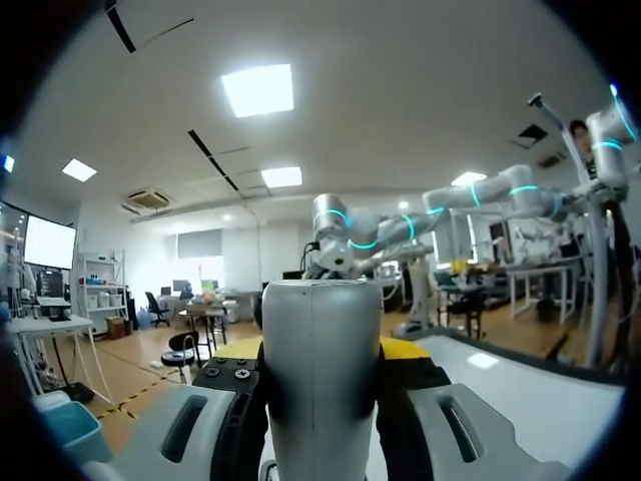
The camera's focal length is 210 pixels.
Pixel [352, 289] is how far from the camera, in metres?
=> 0.08
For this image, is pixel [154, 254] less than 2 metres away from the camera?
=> No.
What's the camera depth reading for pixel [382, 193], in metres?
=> 4.13
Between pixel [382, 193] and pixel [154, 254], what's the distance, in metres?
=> 5.57
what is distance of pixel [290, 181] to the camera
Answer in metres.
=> 3.44
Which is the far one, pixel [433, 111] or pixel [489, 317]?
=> pixel [489, 317]
